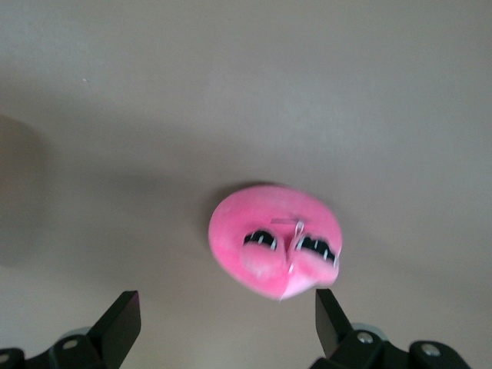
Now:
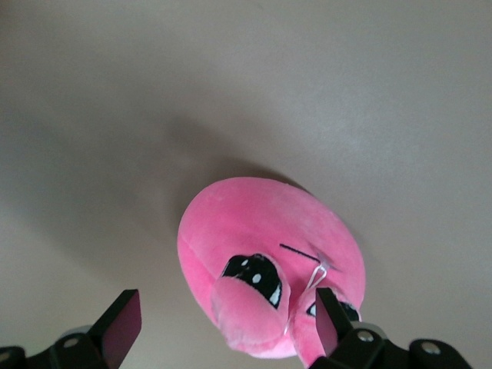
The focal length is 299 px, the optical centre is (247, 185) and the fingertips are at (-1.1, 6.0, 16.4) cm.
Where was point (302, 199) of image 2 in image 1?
[277, 190]
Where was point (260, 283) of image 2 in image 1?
[263, 240]
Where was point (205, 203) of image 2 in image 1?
[220, 216]
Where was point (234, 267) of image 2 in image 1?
[247, 239]
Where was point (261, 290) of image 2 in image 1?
[265, 243]
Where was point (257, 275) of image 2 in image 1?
[261, 237]
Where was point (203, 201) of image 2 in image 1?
[218, 215]
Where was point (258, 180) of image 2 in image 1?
[246, 189]
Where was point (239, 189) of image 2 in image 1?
[237, 199]
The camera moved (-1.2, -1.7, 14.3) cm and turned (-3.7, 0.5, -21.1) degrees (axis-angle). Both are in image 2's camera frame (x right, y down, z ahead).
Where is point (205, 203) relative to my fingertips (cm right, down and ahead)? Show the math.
Match in image 1: (220, 216)
Lens distortion: small, but the point shifts too little to triangulate reliably
Estimated depth: about 30.6 cm
Right of the camera = (x - centre x) * depth / focal length = (205 - 247) * 30.6 / 299 = -4.3 cm
Down from the camera = (y - centre y) * depth / focal length = (203 - 185) * 30.6 / 299 = 1.8 cm
Offset = (right, down, depth) - fingertips = (-4.3, 1.8, 30.6) - (-1.1, 6.0, 16.4) = (-3.2, -4.2, 14.2) cm
Between the fingers? no
